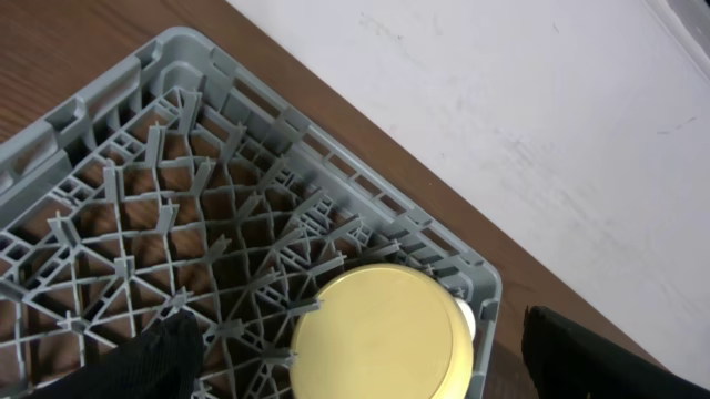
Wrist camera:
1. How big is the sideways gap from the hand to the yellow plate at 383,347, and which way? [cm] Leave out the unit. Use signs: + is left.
-2.4
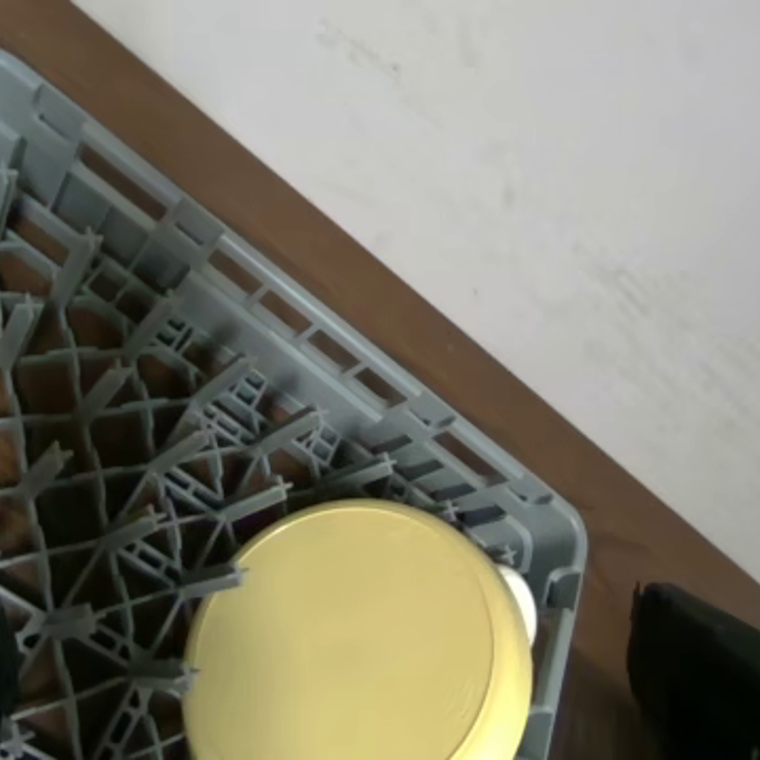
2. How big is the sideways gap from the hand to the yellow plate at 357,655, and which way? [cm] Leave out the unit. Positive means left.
-2.2
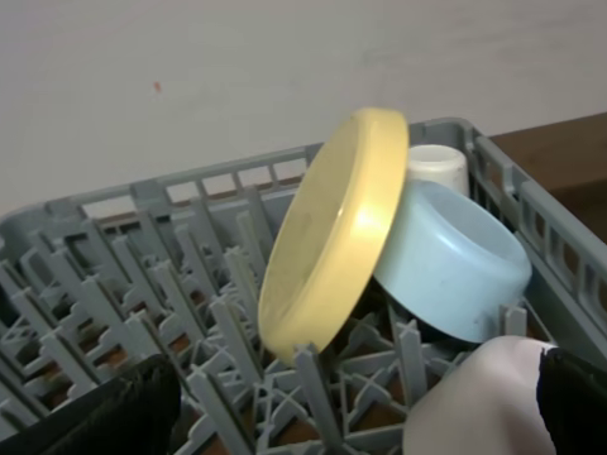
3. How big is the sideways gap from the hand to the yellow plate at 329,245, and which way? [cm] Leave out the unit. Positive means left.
+1.1
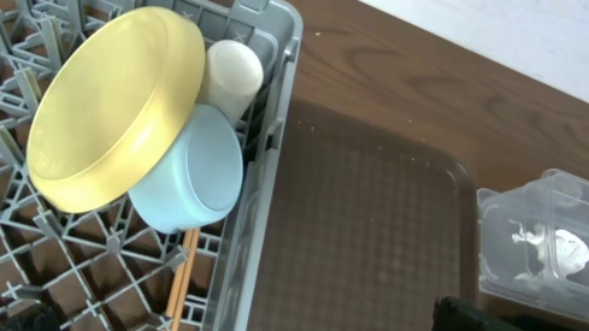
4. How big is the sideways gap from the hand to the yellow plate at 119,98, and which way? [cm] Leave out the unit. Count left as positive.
+8.5
